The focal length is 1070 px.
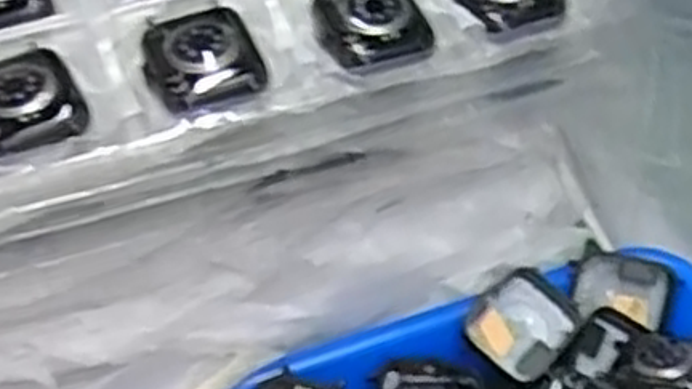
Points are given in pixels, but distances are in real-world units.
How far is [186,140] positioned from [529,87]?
0.414 ft

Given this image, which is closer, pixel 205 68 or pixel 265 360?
pixel 205 68

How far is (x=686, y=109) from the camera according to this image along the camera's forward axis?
0.441 metres

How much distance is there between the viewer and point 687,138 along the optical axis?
444 mm

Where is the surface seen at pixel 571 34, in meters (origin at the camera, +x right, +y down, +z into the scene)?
(0.081, -0.058, 0.381)

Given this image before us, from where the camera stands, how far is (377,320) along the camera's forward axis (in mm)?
432

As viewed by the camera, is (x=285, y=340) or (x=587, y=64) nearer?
(x=587, y=64)

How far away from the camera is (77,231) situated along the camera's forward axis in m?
0.344

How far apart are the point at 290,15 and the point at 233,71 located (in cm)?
3.9

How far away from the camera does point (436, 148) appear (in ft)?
1.280

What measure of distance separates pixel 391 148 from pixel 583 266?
0.107m

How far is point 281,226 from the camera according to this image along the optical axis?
39.8cm

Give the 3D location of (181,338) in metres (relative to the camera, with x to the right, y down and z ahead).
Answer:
(-0.059, 0.052, 0.393)

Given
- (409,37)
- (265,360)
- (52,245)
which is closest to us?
(52,245)

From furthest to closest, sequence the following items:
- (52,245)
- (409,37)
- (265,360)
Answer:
(265,360), (409,37), (52,245)

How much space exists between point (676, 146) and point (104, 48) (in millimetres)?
238

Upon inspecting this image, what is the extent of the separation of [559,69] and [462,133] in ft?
0.139

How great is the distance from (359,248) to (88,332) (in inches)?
4.13

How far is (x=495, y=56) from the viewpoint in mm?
375

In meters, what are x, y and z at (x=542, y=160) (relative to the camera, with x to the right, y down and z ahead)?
(0.080, -0.014, 0.430)

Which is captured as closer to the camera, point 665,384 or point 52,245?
point 52,245

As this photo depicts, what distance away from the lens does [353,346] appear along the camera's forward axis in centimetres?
42.1

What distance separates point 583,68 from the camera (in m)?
0.385
